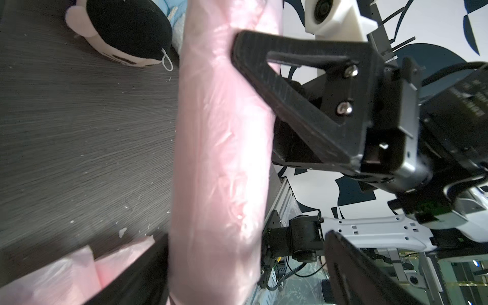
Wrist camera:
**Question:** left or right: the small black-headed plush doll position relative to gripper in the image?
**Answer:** left

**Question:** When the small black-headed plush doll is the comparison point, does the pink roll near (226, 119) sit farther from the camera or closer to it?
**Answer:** closer

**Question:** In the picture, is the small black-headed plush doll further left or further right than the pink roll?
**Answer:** left

